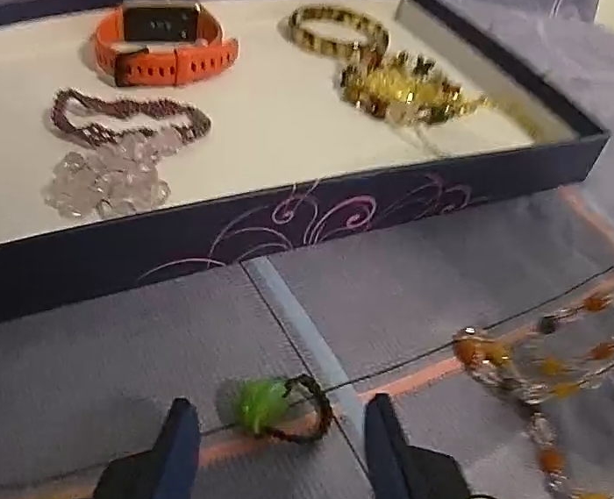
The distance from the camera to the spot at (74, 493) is 0.115 meters.
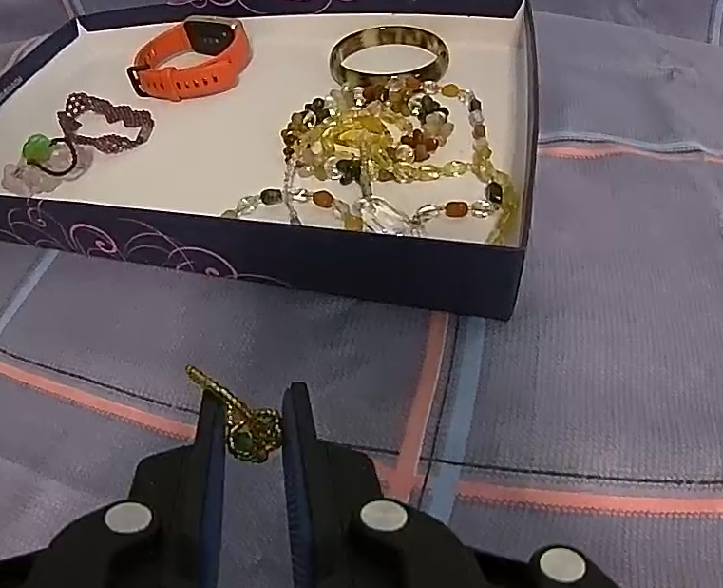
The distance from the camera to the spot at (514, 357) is 0.172 meters.
